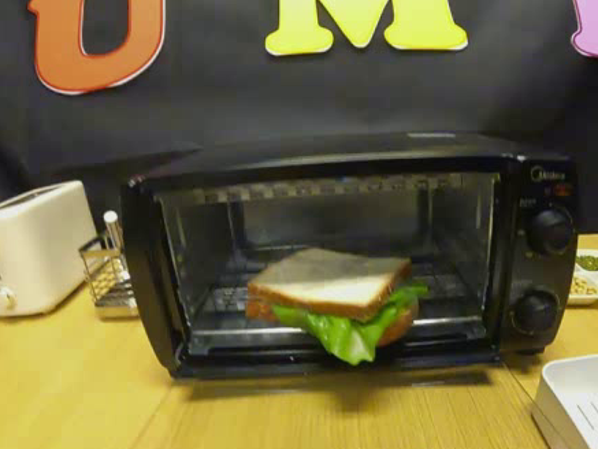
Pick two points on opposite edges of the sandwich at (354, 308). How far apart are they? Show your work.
True size ≈ 13.9 cm
Endpoints: (248, 296), (415, 315)
Size in the image = sqrt((415 - 248)^2 + (315 - 296)^2) = 168 px
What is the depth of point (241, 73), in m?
0.62
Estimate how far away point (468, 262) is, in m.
0.37
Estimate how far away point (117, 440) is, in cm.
30.6
